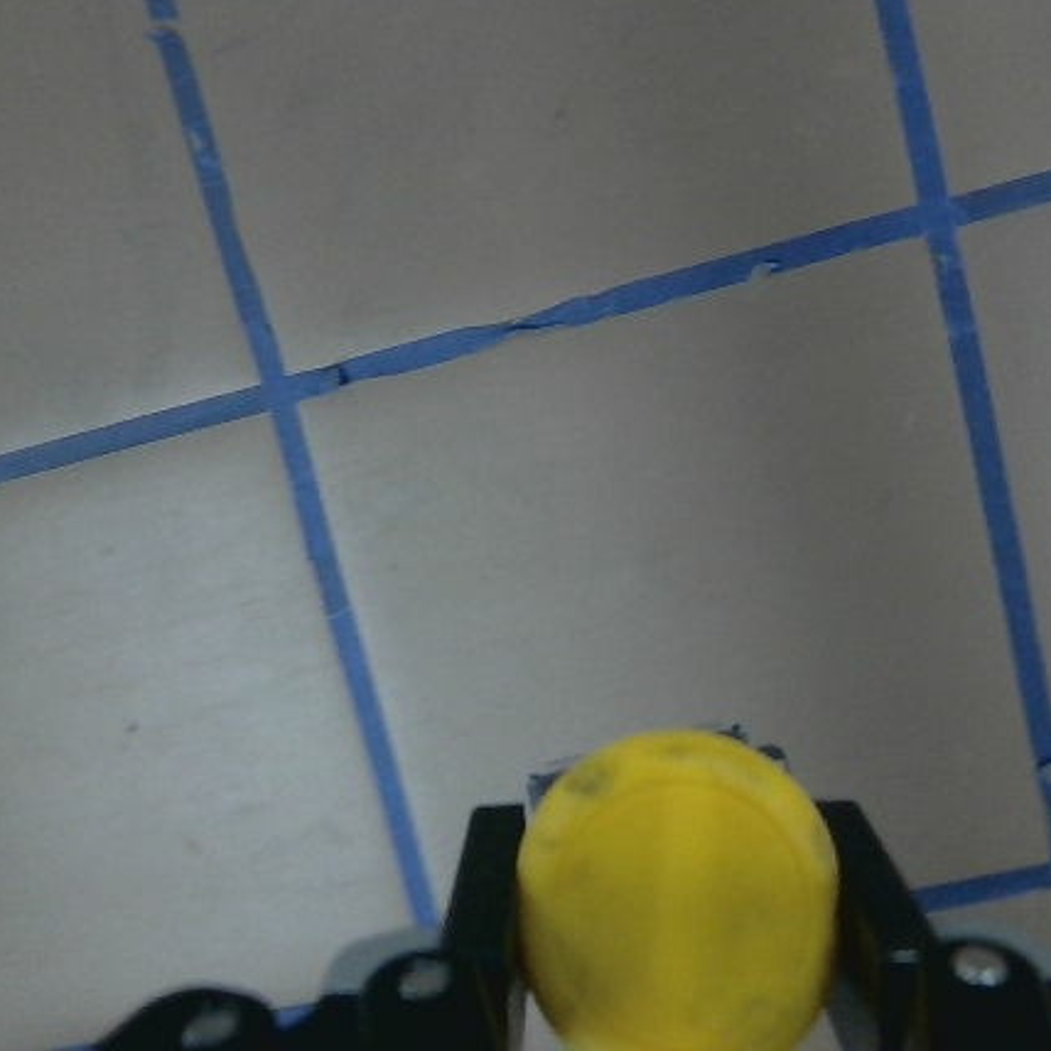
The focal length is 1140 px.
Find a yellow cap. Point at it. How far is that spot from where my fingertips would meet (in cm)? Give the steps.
Where the fingertips would meet: pixel (663, 873), depth ≈ 16.0 cm
Yellow cap: pixel (676, 855), depth ≈ 13.5 cm
Forward = object depth − fingertip depth = 13.5 − 16.0 = -2.5 cm
Right of the fingertips ≈ 0.0 cm
Down from the fingertips ≈ -1.1 cm
Total distance = √(forward² + right² + down²) = √((-2.5)² + 0.0² + (-1.1)²) = 2.7 cm
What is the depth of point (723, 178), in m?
0.388
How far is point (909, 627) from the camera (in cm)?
40.6
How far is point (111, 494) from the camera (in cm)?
42.8
